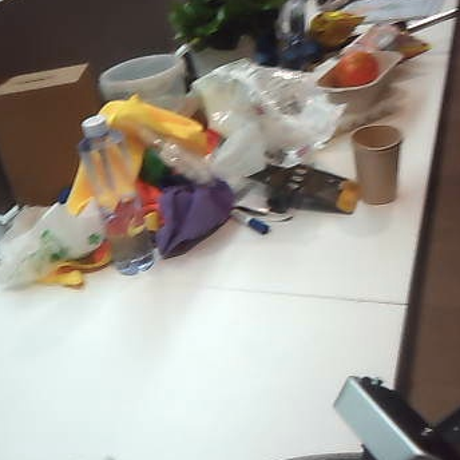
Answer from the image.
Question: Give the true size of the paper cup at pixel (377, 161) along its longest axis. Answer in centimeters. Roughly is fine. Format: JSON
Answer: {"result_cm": 12}

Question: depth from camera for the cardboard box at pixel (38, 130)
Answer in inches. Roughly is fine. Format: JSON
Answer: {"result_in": 39}

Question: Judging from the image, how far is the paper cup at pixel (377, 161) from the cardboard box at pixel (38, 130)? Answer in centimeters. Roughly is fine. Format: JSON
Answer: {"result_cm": 53}

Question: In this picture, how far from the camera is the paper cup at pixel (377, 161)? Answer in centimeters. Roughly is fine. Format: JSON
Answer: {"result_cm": 88}

